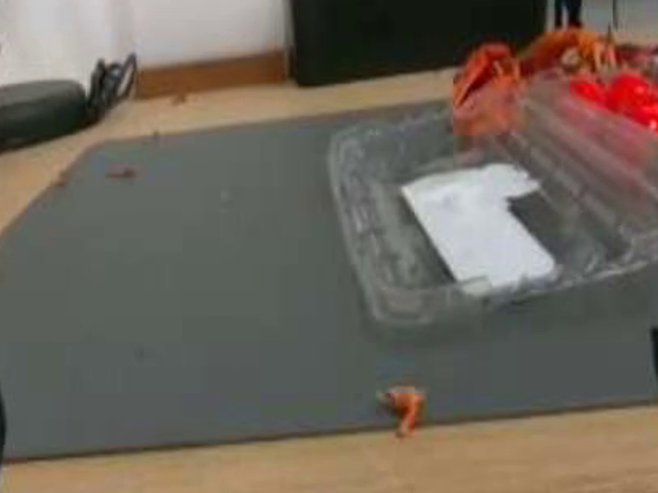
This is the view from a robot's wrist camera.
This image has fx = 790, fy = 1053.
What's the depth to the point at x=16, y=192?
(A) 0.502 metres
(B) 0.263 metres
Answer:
A
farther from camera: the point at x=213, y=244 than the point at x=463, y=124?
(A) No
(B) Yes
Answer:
A
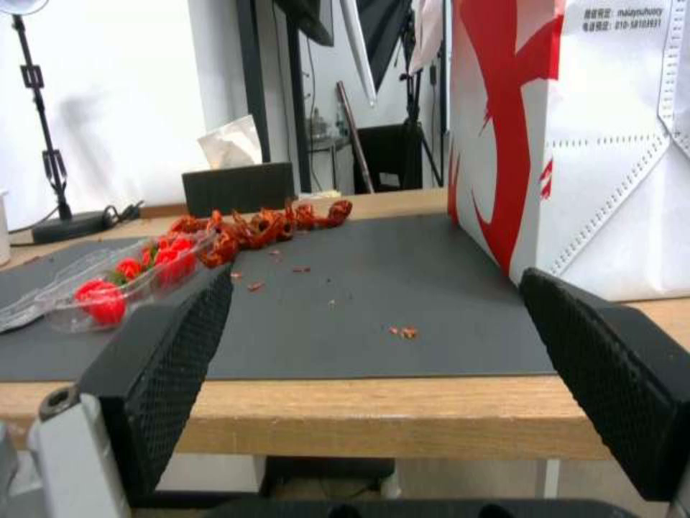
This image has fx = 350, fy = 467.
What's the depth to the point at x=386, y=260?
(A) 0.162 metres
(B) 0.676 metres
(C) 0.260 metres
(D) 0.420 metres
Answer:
D
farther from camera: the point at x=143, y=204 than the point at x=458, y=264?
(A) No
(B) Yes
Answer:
B
